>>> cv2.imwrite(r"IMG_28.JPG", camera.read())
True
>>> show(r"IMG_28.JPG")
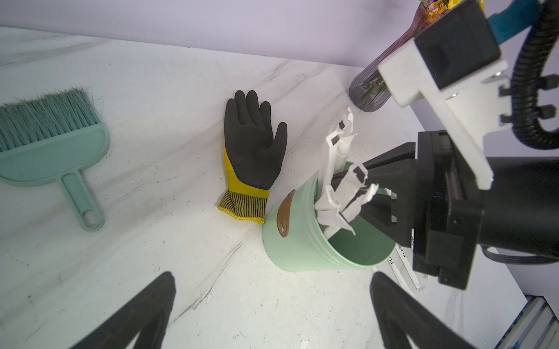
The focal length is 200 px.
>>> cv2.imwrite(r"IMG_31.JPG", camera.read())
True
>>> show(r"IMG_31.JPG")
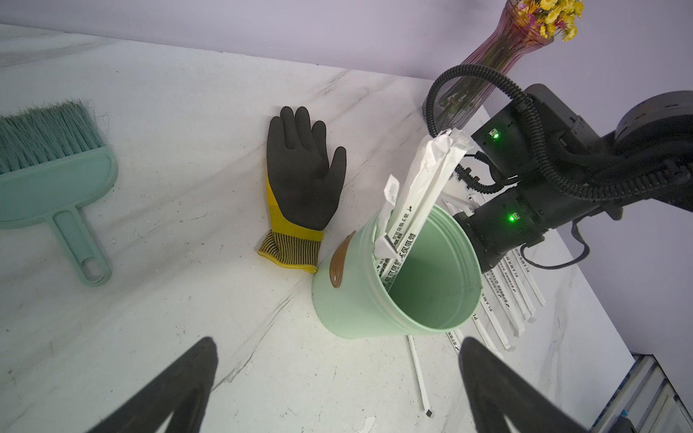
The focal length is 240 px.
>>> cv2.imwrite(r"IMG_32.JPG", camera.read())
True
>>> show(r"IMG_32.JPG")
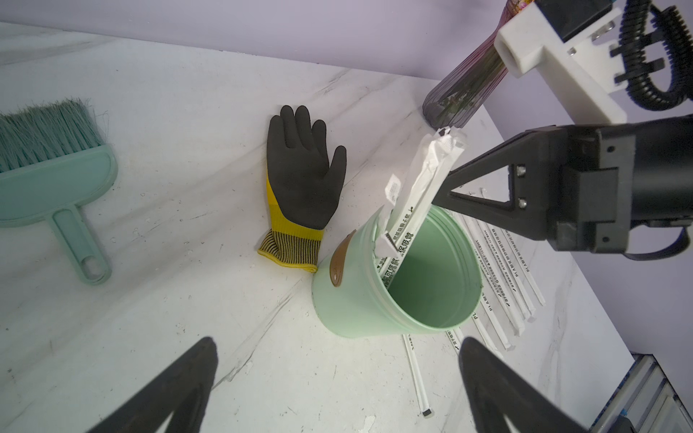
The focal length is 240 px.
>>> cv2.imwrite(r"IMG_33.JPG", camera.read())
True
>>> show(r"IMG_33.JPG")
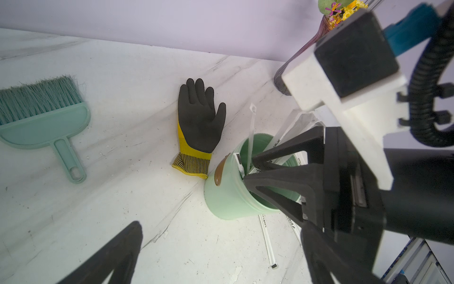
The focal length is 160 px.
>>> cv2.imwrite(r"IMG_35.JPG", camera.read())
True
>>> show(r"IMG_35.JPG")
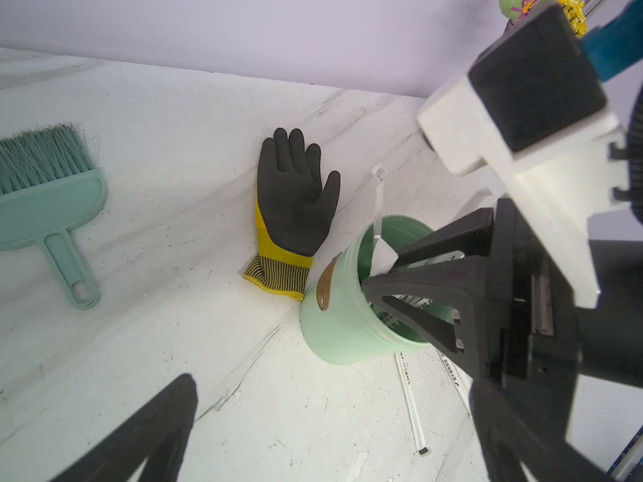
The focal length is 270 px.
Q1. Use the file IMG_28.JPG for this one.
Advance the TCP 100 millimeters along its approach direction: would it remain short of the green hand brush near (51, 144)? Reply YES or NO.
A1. YES

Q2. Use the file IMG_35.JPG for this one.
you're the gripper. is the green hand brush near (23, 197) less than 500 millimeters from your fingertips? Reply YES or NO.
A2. YES

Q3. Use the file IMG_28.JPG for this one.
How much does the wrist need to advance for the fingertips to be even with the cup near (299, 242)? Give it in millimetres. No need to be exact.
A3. 93 millimeters

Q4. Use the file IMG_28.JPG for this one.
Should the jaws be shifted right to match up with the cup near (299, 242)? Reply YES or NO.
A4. YES

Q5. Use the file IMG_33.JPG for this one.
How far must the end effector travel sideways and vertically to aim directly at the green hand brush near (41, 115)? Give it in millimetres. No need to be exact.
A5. left by 305 millimeters / up by 2 millimeters

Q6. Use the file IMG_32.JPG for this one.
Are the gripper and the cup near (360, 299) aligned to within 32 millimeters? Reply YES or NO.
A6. NO

